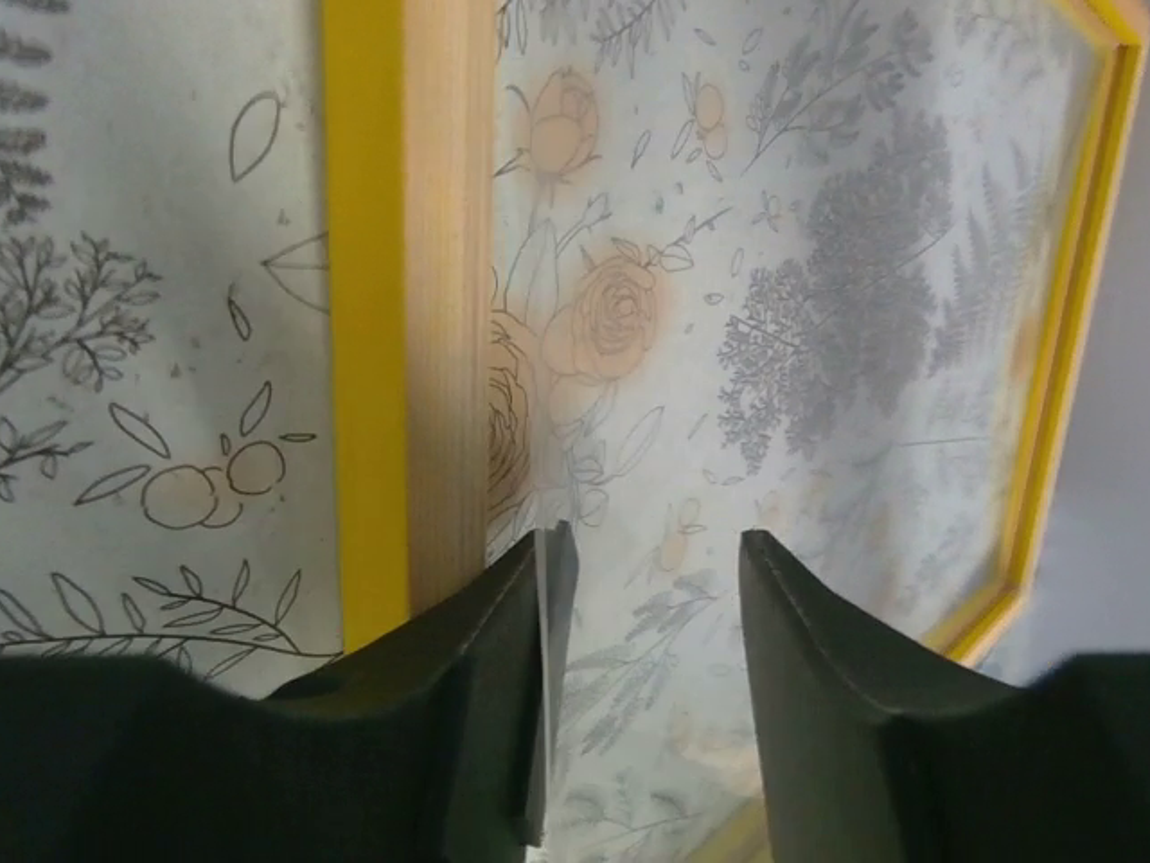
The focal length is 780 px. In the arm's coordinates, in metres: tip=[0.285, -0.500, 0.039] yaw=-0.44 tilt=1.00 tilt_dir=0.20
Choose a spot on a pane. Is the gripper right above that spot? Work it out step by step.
Pane: at (117, 529)
Spot straight below the gripper: (561, 503)
Gap right in the image ~ -0.077 m
Gap up in the image ~ 0.023 m (as if seen from straight overhead; perspective puts the point's pixel below the landing spot)
Image right, in the arm's axes = (cos(yaw), sin(yaw)) = (cos(-0.44), sin(-0.44)) = (0.905, -0.426)
Image up, in the arm's axes = (-sin(yaw), cos(yaw)) = (0.426, 0.905)
Move = gap right * image right + gap up * image up = -0.077 * (0.905, -0.426) + 0.023 * (0.426, 0.905) = (-0.060, 0.054) m
New position = tip + move = (0.285, -0.500) + (-0.060, 0.054) = (0.225, -0.446) m
Length of the move = sqrt((-0.060)**2 + 0.054**2) = 0.081 m
Lined up (within 0.02 m)? 0.081 >= 0.02, so no
